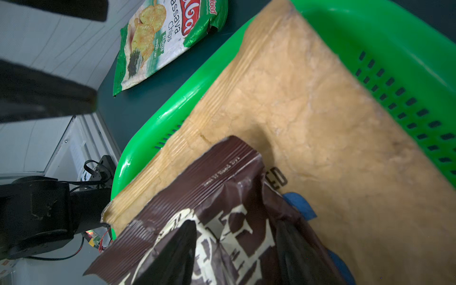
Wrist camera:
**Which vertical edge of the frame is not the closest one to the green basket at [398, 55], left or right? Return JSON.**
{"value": "left"}

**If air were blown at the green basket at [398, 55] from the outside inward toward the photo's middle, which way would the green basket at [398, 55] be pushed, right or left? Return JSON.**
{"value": "left"}

